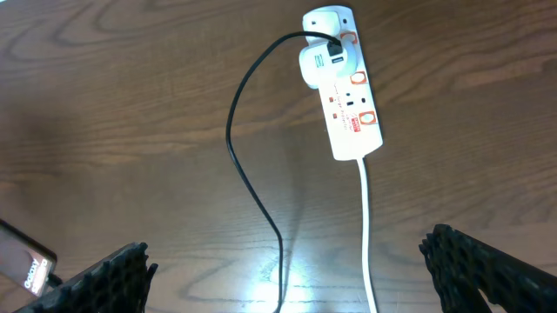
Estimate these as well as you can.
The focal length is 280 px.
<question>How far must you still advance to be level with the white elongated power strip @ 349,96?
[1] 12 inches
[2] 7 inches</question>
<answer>1</answer>
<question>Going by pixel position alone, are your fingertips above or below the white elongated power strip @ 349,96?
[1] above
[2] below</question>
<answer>2</answer>
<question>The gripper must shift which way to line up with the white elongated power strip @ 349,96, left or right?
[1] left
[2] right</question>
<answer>2</answer>
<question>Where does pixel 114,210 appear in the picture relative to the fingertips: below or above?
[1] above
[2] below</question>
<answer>1</answer>
